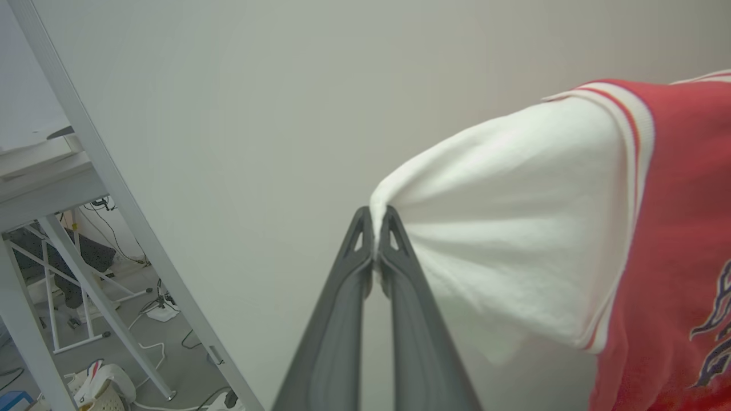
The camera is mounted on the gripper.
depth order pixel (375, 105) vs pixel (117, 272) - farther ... Pixel (117, 272).
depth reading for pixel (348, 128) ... 24 centimeters.
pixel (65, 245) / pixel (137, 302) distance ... 95 centimeters.
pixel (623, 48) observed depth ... 21 centimeters.
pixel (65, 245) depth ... 70 centimeters.
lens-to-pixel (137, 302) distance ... 144 centimeters.
